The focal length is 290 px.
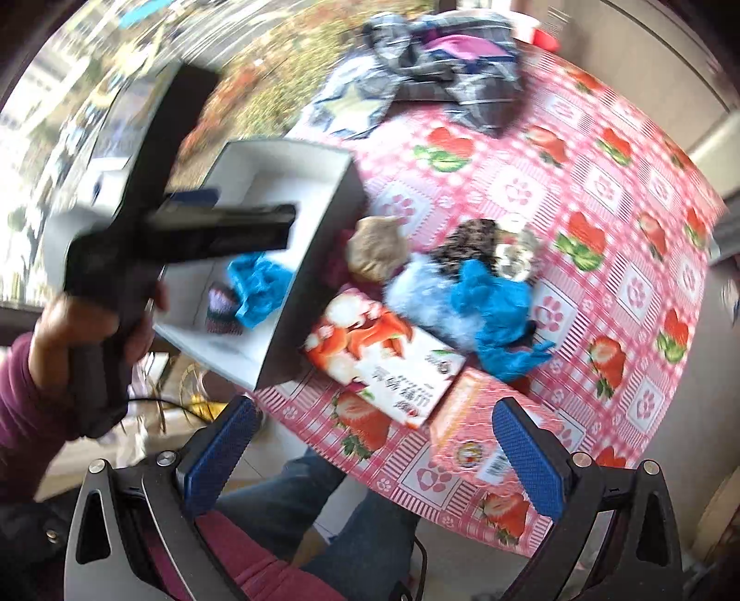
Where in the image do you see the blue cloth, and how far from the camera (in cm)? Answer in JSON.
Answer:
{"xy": [500, 310], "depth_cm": 25.4}

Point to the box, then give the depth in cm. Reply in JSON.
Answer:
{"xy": [287, 185], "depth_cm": 39.0}

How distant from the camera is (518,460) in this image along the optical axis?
0.084 meters

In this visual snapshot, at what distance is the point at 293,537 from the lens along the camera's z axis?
34.9 cm

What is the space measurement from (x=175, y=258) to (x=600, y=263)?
1.503ft

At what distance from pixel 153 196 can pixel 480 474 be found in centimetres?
25.5

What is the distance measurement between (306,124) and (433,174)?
0.238m

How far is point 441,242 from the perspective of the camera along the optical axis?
348mm

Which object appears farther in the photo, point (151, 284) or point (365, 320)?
point (365, 320)

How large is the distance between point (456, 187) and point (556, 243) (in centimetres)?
15.8

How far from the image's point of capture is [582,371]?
29.9 cm

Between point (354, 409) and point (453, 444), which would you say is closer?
point (453, 444)

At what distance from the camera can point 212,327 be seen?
1.100 ft

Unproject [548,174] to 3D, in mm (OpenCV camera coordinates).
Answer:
(263, -211, 331)

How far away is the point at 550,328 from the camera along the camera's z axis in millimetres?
314

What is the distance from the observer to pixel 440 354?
0.276m

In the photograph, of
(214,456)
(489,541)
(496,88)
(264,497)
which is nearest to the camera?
(214,456)

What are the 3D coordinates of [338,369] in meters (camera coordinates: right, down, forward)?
(-0.036, 0.054, 0.288)

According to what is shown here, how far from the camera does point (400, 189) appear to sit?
36.5 cm
